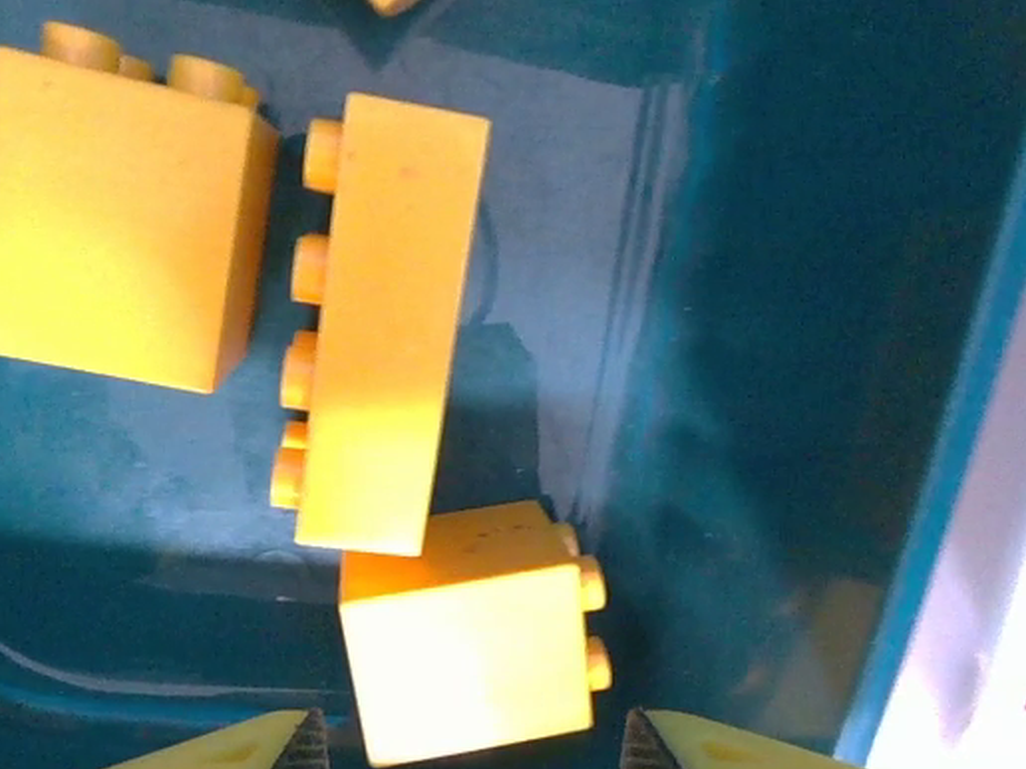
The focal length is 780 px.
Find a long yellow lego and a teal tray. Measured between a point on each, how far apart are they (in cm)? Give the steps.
Long yellow lego: pixel (382, 324), depth ~ 10.9 cm
Teal tray: pixel (780, 275), depth ~ 11.6 cm
Difference across the image ~ 5.9 cm
Depth difference = 11.6 - 10.9 = 0.7 cm
Total distance = sqrt(difference across the image**2 + depth difference**2) = sqrt(5.9**2 + 0.7**2) = 5.9 cm
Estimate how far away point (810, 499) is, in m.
0.106
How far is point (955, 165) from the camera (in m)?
0.088
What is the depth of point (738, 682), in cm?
11.7
